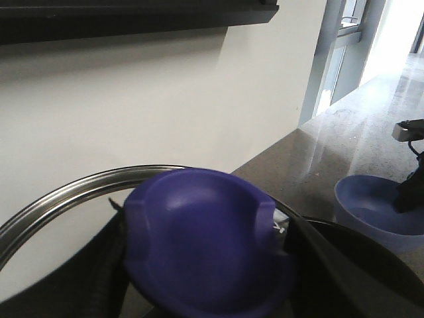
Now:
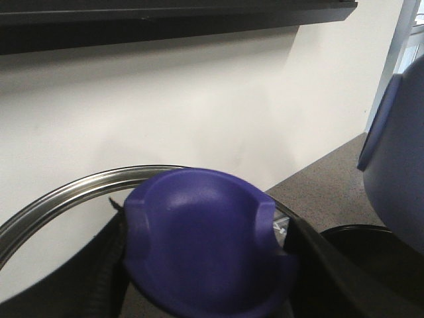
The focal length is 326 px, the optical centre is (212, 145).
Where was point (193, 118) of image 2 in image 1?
[123, 120]
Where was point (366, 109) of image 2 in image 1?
[298, 106]
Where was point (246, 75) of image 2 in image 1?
[176, 76]
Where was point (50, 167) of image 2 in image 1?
out of view
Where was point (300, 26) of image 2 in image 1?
[228, 28]
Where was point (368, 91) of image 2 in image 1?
[298, 89]
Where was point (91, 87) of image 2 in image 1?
[0, 90]
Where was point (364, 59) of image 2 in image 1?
[293, 59]
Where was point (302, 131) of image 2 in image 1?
[238, 129]
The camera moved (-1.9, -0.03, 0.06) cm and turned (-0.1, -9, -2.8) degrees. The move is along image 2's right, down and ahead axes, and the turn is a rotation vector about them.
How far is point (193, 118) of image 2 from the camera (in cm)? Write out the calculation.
Match in image 1: (123, 120)
Lens distortion: small
Corrected for the turn = (123, 120) rotated by (0.1, 9, 2.8) degrees = (177, 117)
Shift in x = 177 - 193 = -16 px
Pixels from centre = 177 - 212 = -35 px
Depth = (focal length · move right - pixels from centre · move ahead) / shift = (326 · (-1.9) - (-35) · 0.06) / (-16) = (-619.4 - (-2.1)) / (-16) = -617.3 / (-16) = 38.6 cm
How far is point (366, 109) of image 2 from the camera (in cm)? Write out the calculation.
Match in image 1: (298, 106)
Lens distortion: small
Corrected for the turn = (298, 106) rotated by (0.1, 9, 2.8) degrees = (358, 109)
Shift in x = 358 - 366 = -8 px, too small to triangulate
Depth ≈ 79.6 cm
